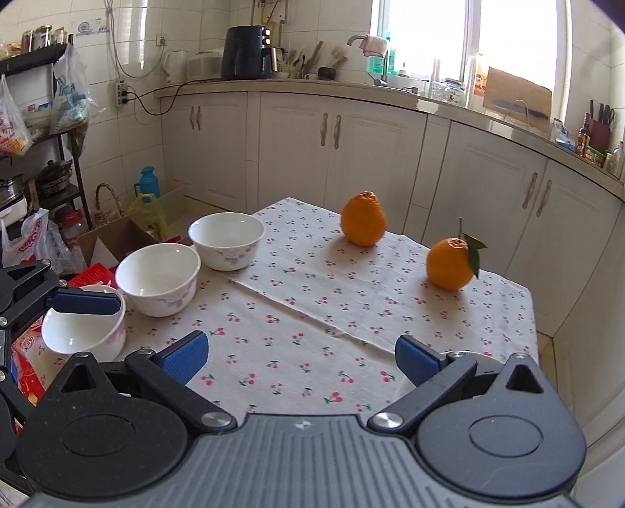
Quick one: the surface at (520, 385) nearer the lens than the surface at (263, 171)? Answer: yes
Quick one: the surface at (310, 340) nearer the lens than the surface at (188, 88)? Answer: yes
Quick one: the surface at (349, 225) nearer the lens than the surface at (169, 394)? Answer: no
the depth at the surface at (131, 365)? (Unit: inches) Leave out the unit. Answer: 3.1
Please give distance of the surface at (520, 385) from the surface at (188, 88). (Unit: inches) Leave out the unit. Answer: 69.6
What is the distance between the surface at (169, 394) and the surface at (349, 225), measured point to point? (Unit: inches) Leave out the unit. Answer: 17.7
Measure the surface at (263, 171) to the surface at (310, 340), straight line. (Unit: inches) Leave out the unit. Answer: 46.8
